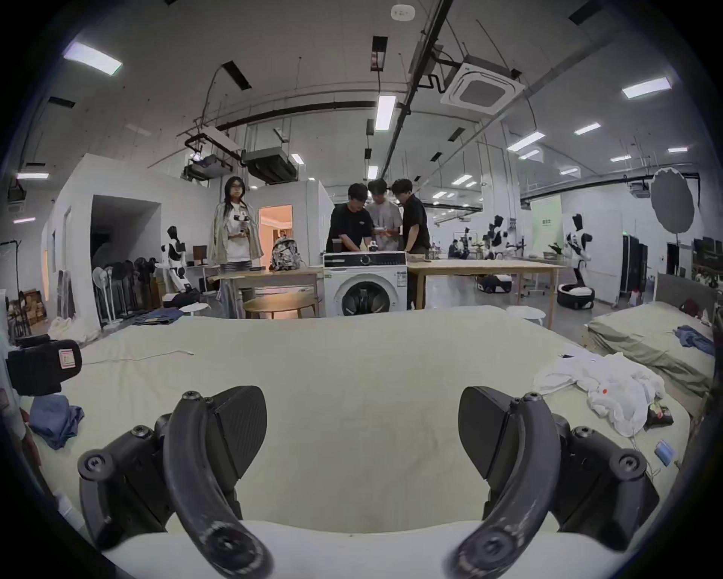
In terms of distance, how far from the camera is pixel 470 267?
1478 mm

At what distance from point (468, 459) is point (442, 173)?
9.16 meters

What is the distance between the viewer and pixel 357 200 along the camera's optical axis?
6.305 feet

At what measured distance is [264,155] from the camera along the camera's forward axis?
4.30 metres

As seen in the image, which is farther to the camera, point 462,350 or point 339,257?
point 339,257

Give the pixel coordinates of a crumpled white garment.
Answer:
(610,387)

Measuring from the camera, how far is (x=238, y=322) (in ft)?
2.97

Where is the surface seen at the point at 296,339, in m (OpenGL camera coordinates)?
(-0.231, -0.179, -0.727)

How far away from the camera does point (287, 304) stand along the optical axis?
178.8 centimetres

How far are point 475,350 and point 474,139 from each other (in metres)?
6.91

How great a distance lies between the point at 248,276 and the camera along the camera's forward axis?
150.9 cm

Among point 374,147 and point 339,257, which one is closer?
point 339,257

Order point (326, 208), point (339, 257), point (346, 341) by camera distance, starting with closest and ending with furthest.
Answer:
point (346, 341) → point (339, 257) → point (326, 208)

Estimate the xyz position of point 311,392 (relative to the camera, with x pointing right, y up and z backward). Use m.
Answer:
(-0.110, -0.230, -0.433)

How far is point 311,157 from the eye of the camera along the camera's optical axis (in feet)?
25.56

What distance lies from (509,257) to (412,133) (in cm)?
590.0

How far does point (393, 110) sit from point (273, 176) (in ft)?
12.46

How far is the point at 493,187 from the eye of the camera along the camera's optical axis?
524.3 cm
